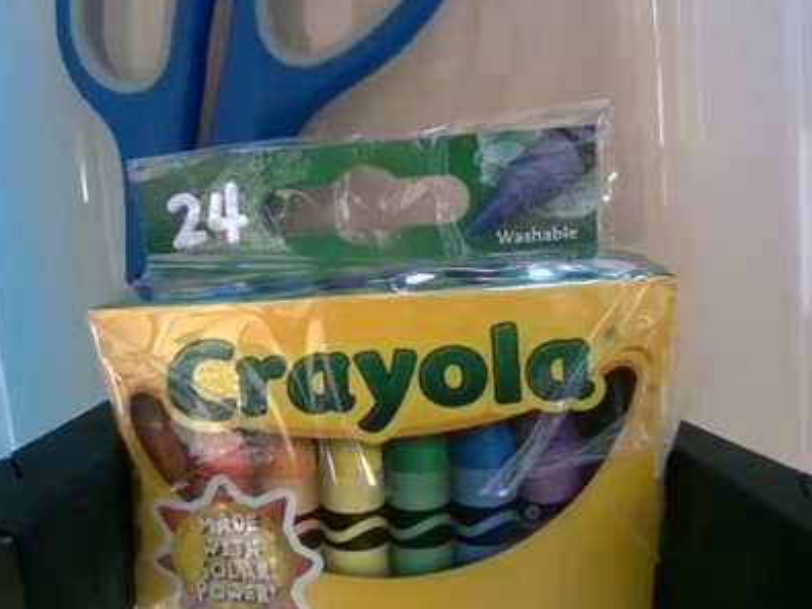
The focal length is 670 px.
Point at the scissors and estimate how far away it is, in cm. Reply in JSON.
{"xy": [284, 83], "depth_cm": 12.2}
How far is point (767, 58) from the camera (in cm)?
12.0
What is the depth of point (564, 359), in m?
0.077
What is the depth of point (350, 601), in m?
0.081
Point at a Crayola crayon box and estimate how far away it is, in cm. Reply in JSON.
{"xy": [389, 379], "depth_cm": 7.8}
